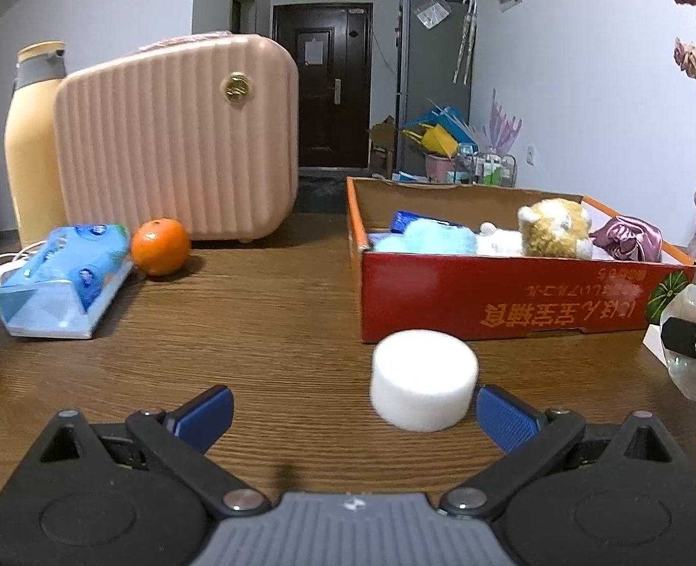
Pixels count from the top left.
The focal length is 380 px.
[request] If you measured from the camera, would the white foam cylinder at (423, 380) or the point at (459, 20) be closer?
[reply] the white foam cylinder at (423, 380)
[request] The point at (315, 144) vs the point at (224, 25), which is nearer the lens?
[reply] the point at (224, 25)
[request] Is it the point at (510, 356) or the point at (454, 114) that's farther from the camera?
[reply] the point at (454, 114)
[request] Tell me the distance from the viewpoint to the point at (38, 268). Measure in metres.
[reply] about 0.25 metres
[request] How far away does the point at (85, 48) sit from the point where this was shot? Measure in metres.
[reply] about 1.98 metres
